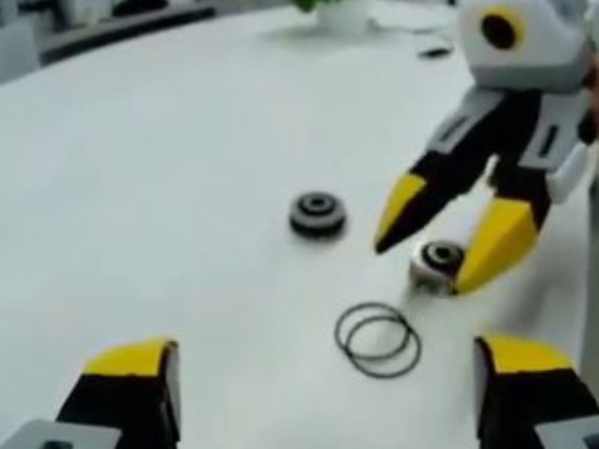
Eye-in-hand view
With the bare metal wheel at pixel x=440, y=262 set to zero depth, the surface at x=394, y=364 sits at -0.033 m.
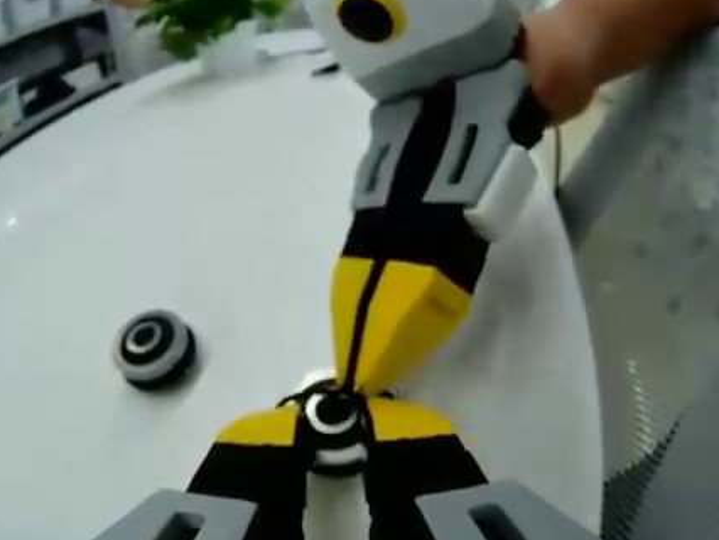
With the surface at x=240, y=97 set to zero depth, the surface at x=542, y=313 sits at -0.356 m.
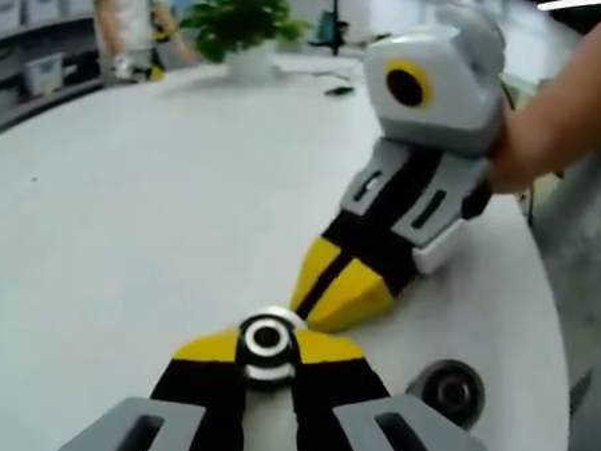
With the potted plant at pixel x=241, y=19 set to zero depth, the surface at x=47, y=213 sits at -0.373 m.
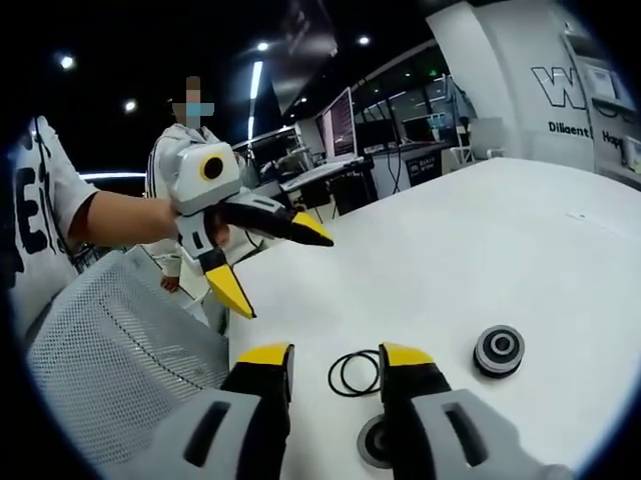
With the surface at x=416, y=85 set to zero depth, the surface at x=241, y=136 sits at 1.459 m.
